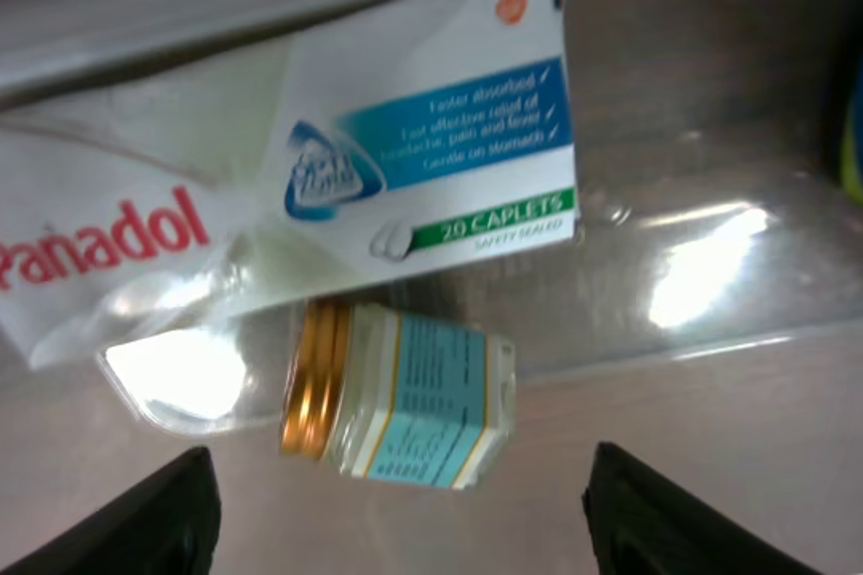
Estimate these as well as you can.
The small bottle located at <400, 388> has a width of 5.2 cm.
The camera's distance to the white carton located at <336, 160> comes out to 8.9 cm.
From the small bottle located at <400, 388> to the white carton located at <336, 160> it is 5.1 cm.
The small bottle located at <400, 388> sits 11.4 cm from the camera.
